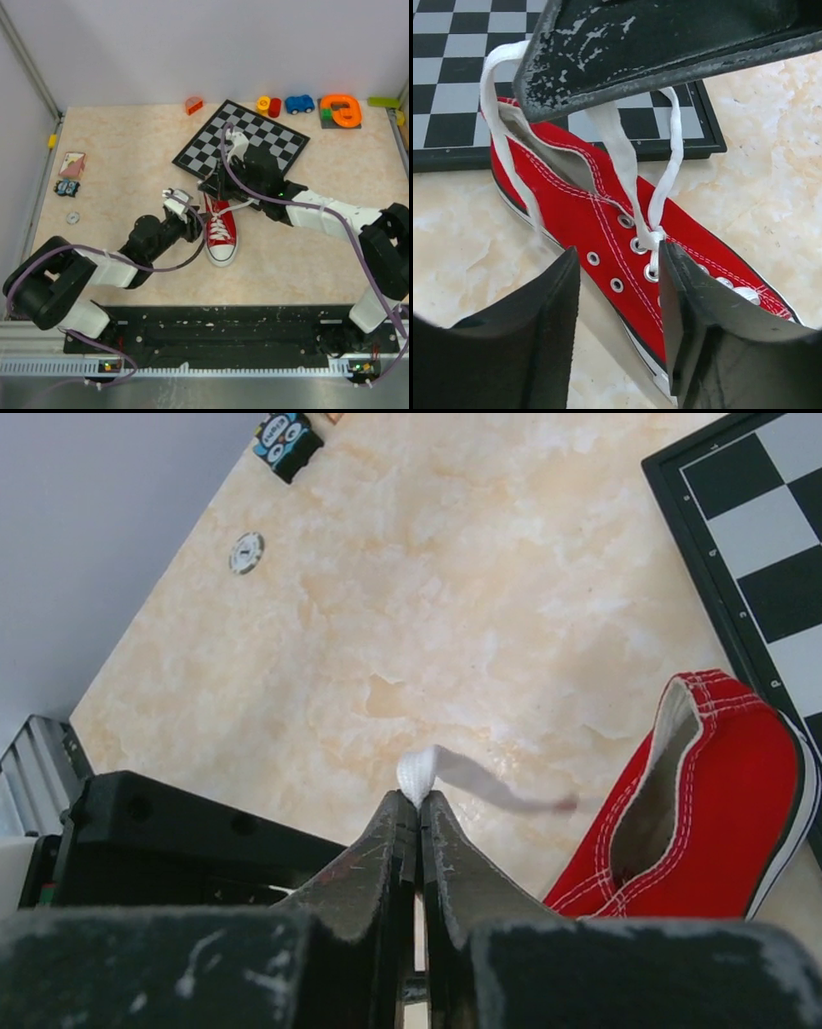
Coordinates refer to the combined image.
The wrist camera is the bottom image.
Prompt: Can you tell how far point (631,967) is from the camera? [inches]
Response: Estimated at 1.2 in.

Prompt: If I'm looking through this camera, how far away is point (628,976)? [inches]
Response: About 1.2 in.

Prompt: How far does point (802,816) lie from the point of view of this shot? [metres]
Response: It's about 0.194 m away.

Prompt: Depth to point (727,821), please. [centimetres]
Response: Around 18.6 cm.

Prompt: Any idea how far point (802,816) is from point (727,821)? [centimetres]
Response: Looks like 3.4 cm.

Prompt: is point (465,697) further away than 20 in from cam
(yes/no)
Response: no

